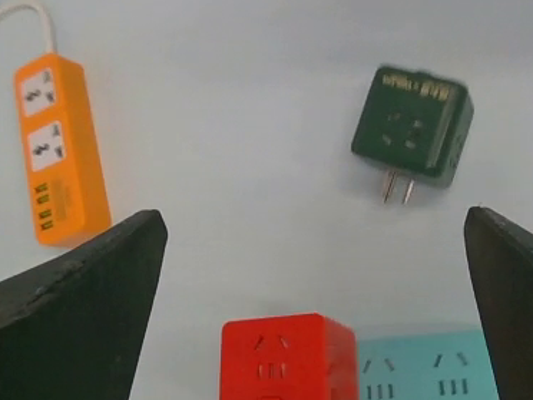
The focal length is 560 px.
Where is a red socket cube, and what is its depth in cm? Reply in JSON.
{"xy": [290, 369], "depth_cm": 27.9}
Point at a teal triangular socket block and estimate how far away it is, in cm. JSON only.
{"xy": [426, 384], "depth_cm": 31.0}
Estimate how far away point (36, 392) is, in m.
0.084
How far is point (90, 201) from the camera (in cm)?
43.3
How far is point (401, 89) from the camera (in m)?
0.325
